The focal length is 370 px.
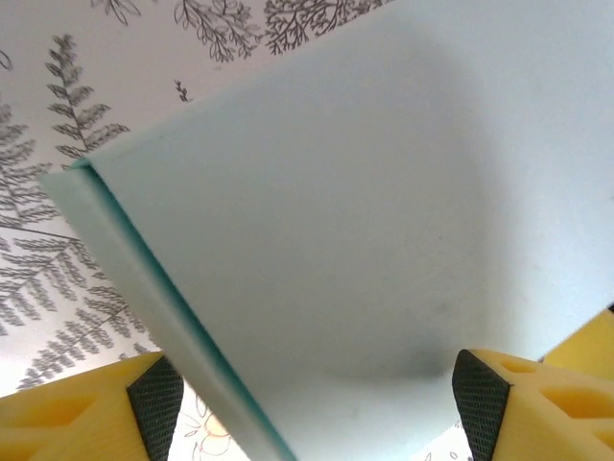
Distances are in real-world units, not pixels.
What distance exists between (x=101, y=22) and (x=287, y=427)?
0.358 feet

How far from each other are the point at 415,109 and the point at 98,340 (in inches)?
4.21

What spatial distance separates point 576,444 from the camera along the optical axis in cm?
5.4

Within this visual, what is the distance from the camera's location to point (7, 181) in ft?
0.32

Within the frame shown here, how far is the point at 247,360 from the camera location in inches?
2.91

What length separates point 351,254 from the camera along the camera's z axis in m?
0.08

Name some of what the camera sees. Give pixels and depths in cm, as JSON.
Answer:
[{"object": "broad panel", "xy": [317, 211], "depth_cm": 7.2}]

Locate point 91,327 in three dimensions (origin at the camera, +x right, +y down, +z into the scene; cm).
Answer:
(-6.4, 2.8, 10.8)

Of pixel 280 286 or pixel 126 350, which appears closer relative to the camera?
pixel 280 286

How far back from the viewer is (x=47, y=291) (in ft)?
0.34

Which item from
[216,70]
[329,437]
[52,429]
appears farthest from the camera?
[216,70]

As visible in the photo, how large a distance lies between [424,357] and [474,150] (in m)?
0.05

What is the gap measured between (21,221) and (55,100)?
33 mm

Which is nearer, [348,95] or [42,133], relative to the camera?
[348,95]

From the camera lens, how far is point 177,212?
66 mm

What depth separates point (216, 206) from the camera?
0.07 meters

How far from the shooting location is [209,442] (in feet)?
0.41

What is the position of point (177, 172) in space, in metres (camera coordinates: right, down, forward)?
(-0.024, -0.010, 0.066)
